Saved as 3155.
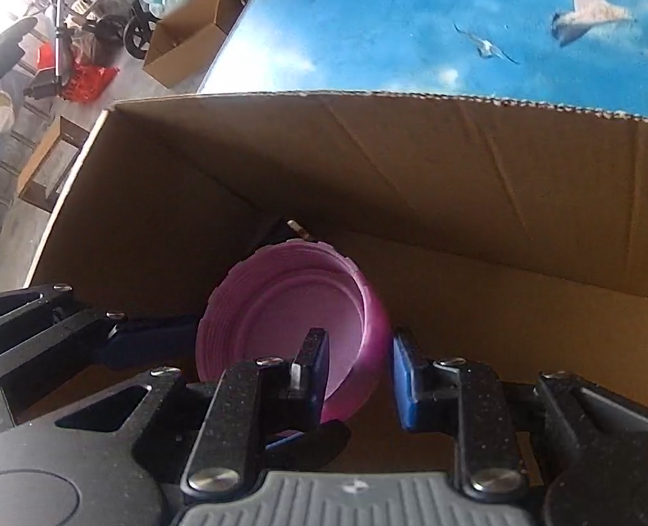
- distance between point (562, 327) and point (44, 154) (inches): 64.7
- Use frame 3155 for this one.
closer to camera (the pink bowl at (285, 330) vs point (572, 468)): point (572, 468)
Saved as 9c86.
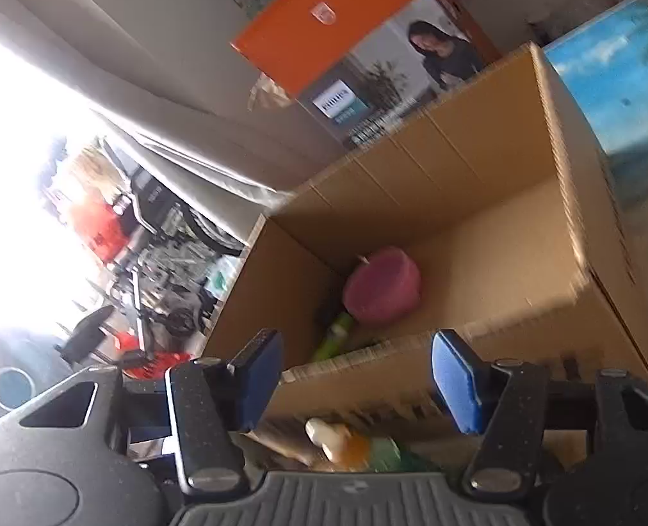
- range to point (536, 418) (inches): 2.8
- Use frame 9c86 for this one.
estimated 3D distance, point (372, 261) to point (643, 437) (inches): 15.5
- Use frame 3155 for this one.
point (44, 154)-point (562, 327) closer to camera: point (562, 327)
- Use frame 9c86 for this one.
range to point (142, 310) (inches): 69.9
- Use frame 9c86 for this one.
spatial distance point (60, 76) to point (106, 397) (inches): 60.5
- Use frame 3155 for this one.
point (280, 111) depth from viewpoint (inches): 5.7
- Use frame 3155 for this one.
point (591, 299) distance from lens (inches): 6.7
